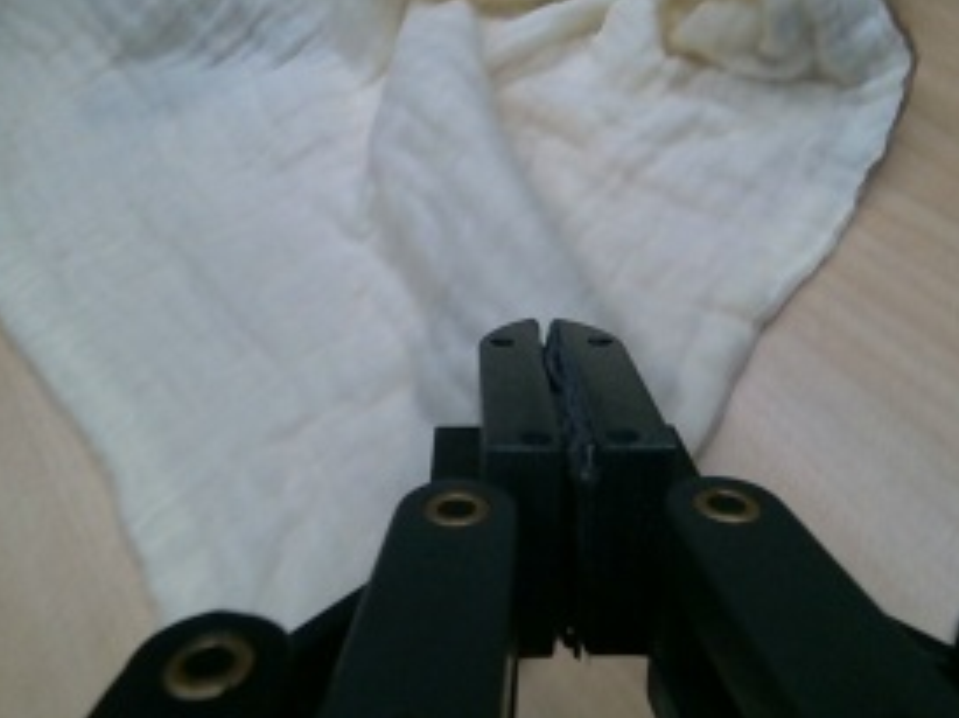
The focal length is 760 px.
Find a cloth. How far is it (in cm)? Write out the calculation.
Location: (348, 134)
Opposite edges: (15, 341), (884, 6)
Span in pixels = sqrt((884 - 15)^2 + (341 - 6)^2) = 931 px
Actual span ≈ 22.2 cm
Distance = focal length * actual span / span in pixels = 760 * 22.2 / 931 = 18.1 cm
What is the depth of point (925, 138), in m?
0.18
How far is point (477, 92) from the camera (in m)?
0.19
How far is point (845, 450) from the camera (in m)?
0.14
